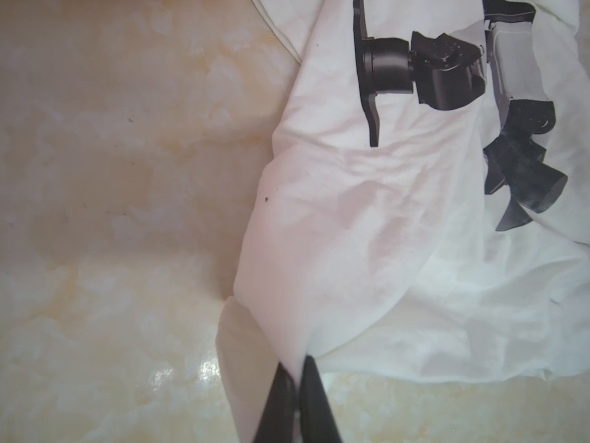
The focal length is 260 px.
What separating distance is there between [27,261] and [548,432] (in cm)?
47.4

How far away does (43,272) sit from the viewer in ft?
0.535

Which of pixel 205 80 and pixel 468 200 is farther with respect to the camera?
pixel 468 200

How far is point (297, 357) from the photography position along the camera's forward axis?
0.290 feet

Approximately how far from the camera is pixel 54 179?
0.538 ft

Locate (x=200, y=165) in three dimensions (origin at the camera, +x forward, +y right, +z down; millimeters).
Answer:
(184, -66, -36)

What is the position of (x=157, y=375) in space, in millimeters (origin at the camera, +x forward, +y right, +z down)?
(179, -93, 97)

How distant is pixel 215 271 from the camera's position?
188 mm

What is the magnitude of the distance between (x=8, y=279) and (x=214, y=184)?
0.130 m

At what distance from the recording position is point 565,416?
0.910 feet

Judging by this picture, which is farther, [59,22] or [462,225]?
[462,225]

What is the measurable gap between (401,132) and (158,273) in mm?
197

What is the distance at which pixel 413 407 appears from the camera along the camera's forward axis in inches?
9.03

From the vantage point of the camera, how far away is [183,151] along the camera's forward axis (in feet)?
0.595

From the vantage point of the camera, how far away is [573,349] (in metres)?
0.262

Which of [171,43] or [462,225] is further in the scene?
[462,225]

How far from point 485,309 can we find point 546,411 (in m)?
0.153

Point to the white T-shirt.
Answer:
(377,238)
